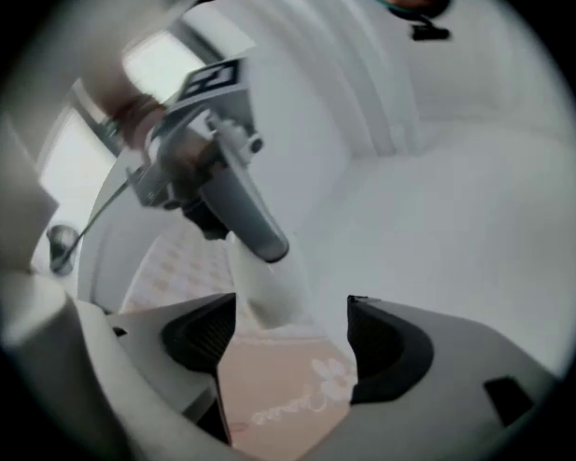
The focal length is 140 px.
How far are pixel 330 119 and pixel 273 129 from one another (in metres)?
0.474

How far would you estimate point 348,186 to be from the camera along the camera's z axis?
2.987 feet

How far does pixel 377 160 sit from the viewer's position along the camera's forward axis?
851 millimetres

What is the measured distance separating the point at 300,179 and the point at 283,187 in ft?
0.425

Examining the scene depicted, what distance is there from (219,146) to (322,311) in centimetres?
67.8

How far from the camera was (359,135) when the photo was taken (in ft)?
2.779

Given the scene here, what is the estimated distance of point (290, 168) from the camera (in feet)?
2.615

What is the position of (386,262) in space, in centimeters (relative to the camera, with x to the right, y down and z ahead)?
(40.7, 13.4, 50.1)

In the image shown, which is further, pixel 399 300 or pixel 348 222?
pixel 348 222

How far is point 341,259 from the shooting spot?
2.158 ft

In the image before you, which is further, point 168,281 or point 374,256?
point 374,256

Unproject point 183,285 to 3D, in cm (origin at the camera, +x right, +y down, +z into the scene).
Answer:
(-26.0, 13.7, 29.1)

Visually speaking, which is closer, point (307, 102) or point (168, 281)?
point (168, 281)

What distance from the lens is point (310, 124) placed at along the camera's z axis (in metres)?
0.758

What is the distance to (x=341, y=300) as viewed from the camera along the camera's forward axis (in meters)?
0.548

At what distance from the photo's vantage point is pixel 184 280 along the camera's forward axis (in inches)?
12.10

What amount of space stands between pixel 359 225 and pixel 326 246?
216mm
